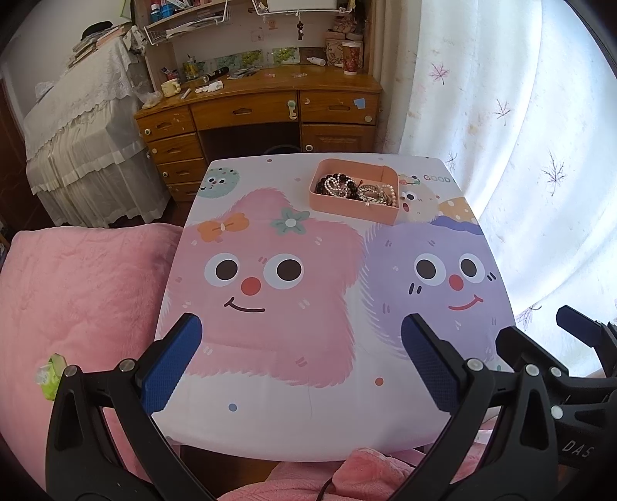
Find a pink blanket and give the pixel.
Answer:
[77,293]

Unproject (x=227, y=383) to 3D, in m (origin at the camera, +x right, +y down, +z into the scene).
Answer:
(-0.113, 0.213, 0.298)

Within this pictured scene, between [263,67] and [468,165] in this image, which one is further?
[263,67]

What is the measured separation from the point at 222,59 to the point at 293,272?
147.4cm

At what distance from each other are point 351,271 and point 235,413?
300 mm

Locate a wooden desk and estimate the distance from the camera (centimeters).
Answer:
[262,112], 92.0 centimeters

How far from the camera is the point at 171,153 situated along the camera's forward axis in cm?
109.0

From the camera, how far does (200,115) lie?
0.925 meters

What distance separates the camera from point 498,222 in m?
0.367

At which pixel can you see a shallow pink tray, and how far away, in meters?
(388, 216), 0.437 meters

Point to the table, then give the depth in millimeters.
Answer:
[270, 420], 264 millimeters

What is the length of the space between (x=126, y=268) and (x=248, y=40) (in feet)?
4.539

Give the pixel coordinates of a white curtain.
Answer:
[521,135]

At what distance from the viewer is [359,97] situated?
2.753 ft

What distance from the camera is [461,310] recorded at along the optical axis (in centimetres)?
33.9

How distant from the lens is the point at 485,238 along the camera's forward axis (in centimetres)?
42.3

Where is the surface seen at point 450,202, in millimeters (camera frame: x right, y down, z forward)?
(359, -94, 490)

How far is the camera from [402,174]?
551mm

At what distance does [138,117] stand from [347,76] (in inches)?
41.83

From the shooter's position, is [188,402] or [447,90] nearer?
[188,402]

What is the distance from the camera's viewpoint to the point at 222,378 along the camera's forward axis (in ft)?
0.990

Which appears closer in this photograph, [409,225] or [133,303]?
[409,225]
